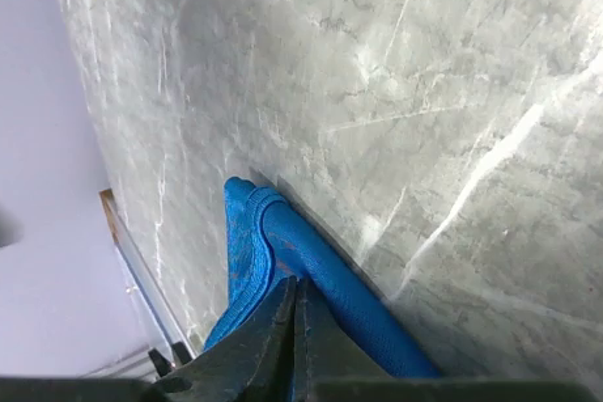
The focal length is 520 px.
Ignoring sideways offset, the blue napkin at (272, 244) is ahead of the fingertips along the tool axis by 12 mm.
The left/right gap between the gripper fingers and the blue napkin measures 8 mm to the left.
